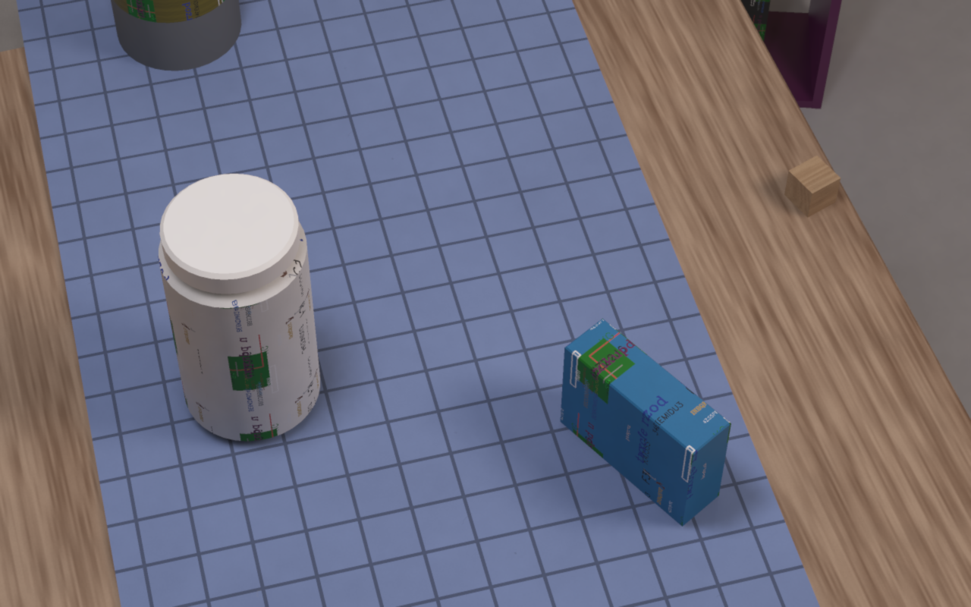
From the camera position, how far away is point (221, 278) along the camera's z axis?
3.180 ft

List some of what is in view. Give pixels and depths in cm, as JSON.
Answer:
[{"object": "jar", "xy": [240, 306], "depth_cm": 98.2}]

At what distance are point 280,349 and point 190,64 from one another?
286mm

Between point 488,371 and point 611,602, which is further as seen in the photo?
point 488,371

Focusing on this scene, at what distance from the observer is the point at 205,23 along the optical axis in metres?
1.22

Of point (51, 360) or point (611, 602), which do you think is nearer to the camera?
point (611, 602)

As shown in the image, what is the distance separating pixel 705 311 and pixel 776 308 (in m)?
0.04

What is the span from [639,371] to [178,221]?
0.780 feet

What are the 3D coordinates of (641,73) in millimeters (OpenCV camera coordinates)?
(94, -139, 1247)

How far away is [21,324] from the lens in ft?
3.70

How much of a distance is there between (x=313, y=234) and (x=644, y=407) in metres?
0.25

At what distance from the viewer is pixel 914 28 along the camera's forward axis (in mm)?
2589

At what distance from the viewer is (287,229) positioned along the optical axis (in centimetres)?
98.6

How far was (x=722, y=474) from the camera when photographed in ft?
3.50

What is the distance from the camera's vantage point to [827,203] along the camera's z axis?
1.18m

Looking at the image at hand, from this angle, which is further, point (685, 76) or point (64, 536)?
point (685, 76)

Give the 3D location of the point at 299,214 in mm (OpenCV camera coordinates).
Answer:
(-106, -51, 1173)

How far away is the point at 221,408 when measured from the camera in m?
1.05
